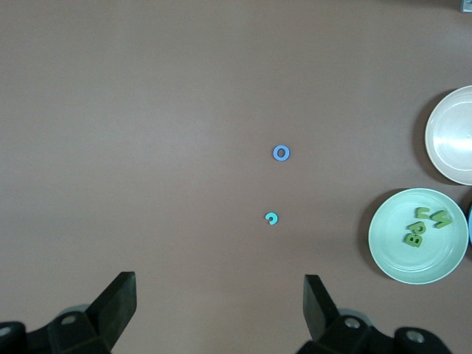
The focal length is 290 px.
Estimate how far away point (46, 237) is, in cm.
63.2
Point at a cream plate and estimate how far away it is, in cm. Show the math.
Position in the image: (451, 144)
Endpoints: (448, 94), (448, 178)
Size in the image = 178 − 94 = 84 px
Real size ≈ 16.8 cm
Depth = focal length × real size / size in the image = 290 × 16.8 / 84 = 58.0 cm
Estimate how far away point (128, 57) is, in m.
0.602
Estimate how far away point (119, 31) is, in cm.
60.0
